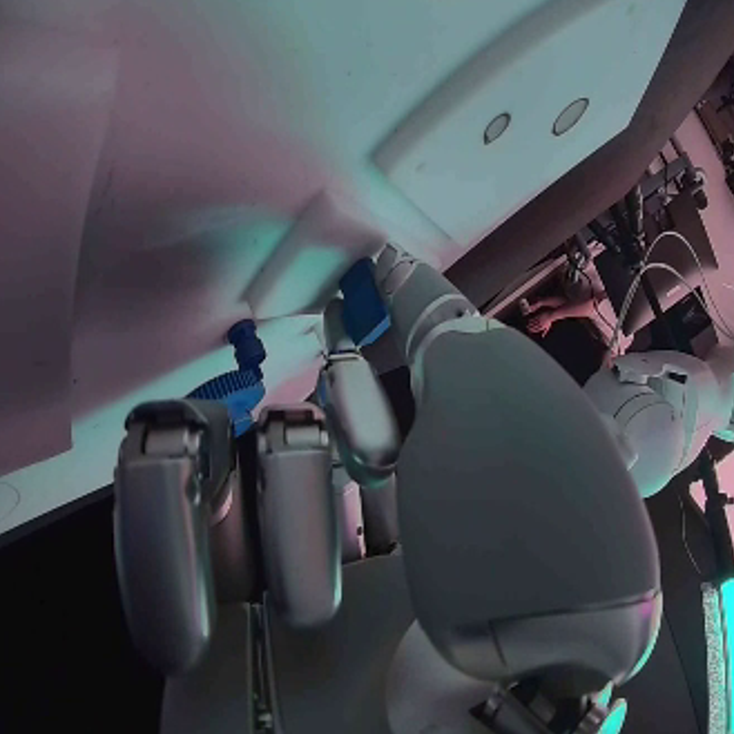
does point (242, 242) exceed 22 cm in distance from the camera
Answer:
No
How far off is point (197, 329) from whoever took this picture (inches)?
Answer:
I'd say 4.4 in.
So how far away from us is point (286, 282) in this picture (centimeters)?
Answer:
Roughly 11.2 cm.
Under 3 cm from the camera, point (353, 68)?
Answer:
No
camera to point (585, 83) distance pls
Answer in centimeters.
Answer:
8.0 cm from the camera.
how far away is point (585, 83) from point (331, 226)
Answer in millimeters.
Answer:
Roughly 114 mm.
